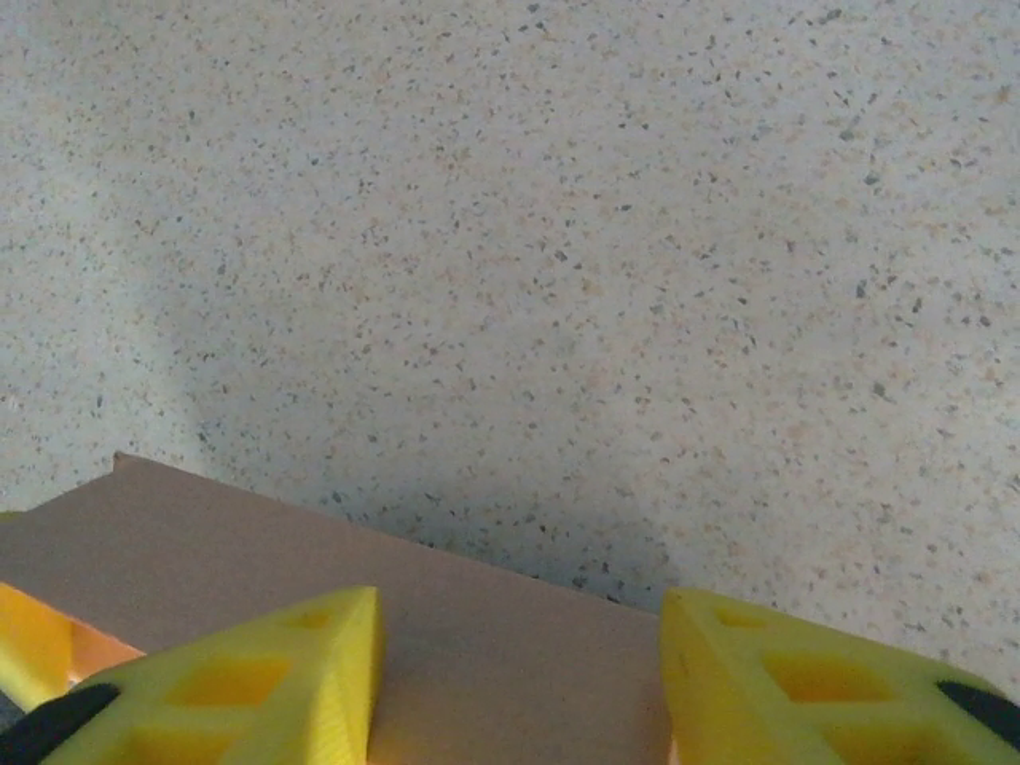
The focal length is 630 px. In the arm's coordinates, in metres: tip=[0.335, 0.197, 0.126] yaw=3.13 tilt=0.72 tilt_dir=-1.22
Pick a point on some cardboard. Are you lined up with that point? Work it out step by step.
Cardboard: at (512, 668)
Spot straight below the gripper: (545, 608)
Offset right in the picture: about -0.003 m
Offset up in the picture: about -0.008 m
Picture right, in the arm's axes = (cos(yaw), sin(yaw)) = (cos(3.13), sin(3.13)) = (-1.000, 0.012)
Picture up, in the arm's axes = (-sin(yaw), cos(yaw)) = (-0.012, -1.000)
Move = offset right * picture right + offset up * picture up = -0.003 * (-1.000, 0.012) + (-0.008) * (-0.012, -1.000) = (0.003, 0.008) m
Goal = tip + move = (0.335, 0.197) + (0.003, 0.008) = (0.338, 0.205) m
Distance to move = sqrt(0.003^2 + 0.008^2) = 0.009 m
Lined up (within 0.02 m)? 0.009 < 0.02, so yes
